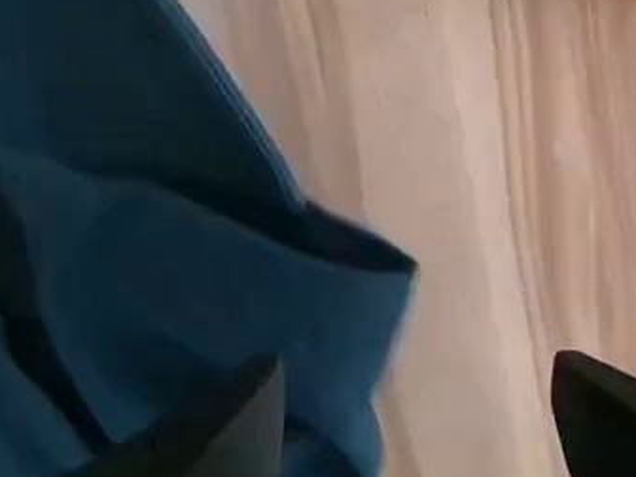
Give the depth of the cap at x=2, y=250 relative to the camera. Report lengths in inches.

7.3 in

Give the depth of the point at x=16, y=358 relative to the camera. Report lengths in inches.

7.3 in

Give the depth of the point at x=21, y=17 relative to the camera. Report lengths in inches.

7.3 in

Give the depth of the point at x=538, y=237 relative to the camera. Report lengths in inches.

8.5 in

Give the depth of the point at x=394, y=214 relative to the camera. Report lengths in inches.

8.4 in

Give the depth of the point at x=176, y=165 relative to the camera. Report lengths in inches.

7.3 in

